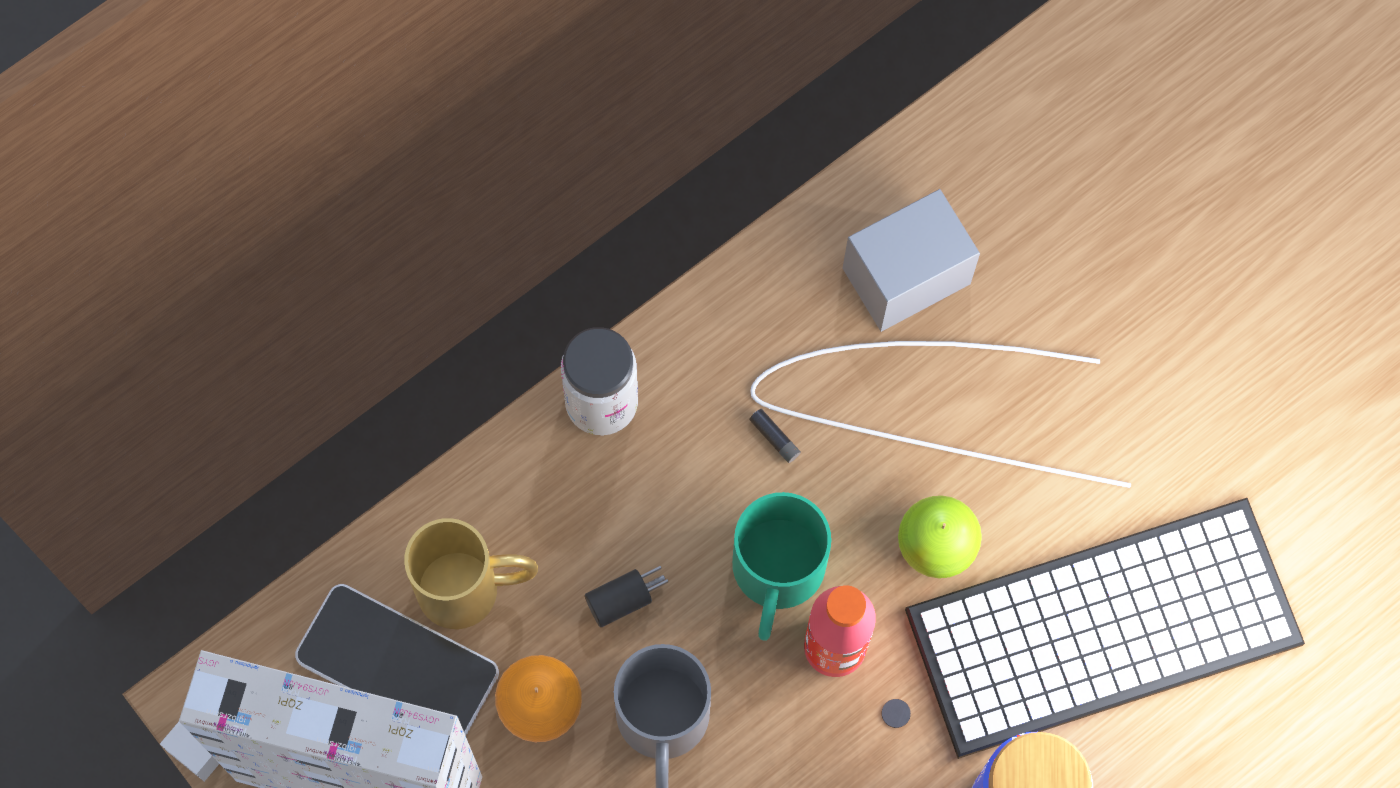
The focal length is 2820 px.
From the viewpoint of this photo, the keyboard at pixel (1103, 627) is 2.3 m away.
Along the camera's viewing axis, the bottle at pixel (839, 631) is 2.2 m out.
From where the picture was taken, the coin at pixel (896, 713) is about 2.3 m away.
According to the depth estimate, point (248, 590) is 3.3 m from the camera.
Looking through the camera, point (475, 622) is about 2.3 m away.
